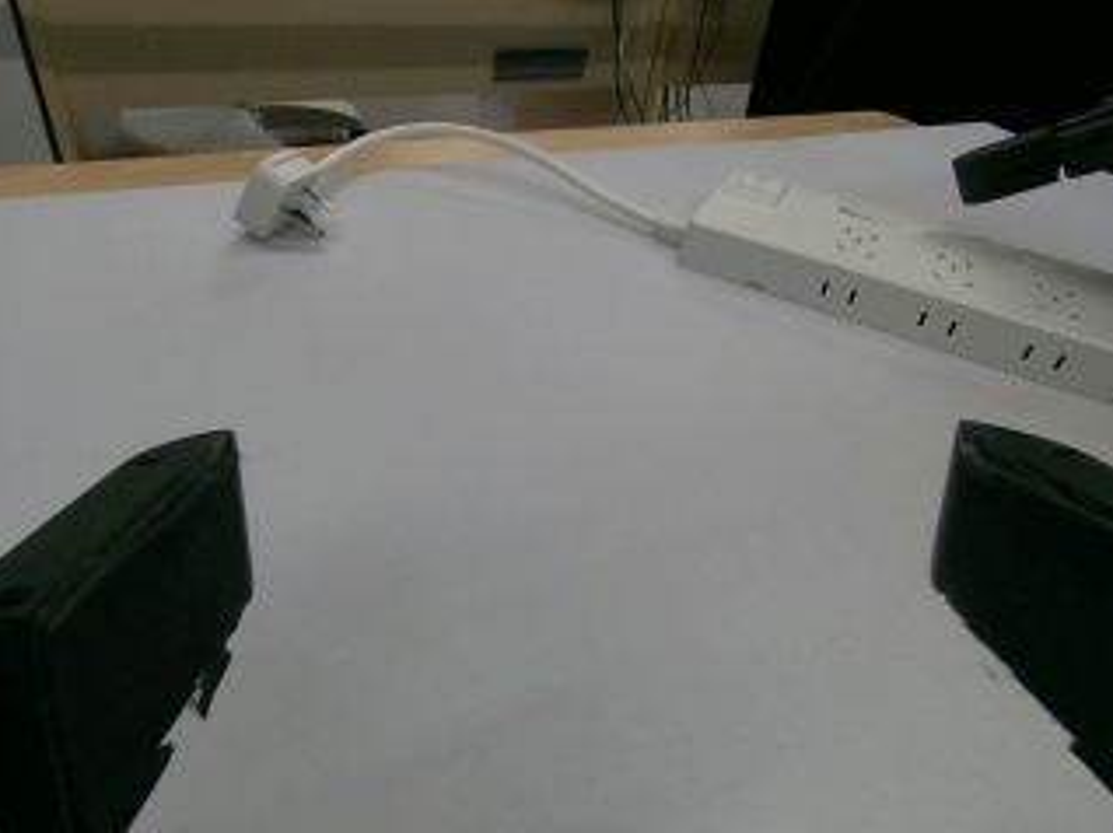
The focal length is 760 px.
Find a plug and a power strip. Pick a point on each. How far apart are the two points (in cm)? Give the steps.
Plug: pixel (271, 204), depth ≈ 34.5 cm
Power strip: pixel (1055, 320), depth ≈ 32.3 cm
Offset in the image plane ≈ 34.7 cm
Depth offset = 34.5 − 32.3 = 2.2 cm
Distance = √(offset in the image plane² + depth offset²) = √(34.7² + 2.2²) = 34.8 cm
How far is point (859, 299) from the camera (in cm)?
34.6
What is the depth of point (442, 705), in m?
0.184
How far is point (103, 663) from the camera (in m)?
0.064
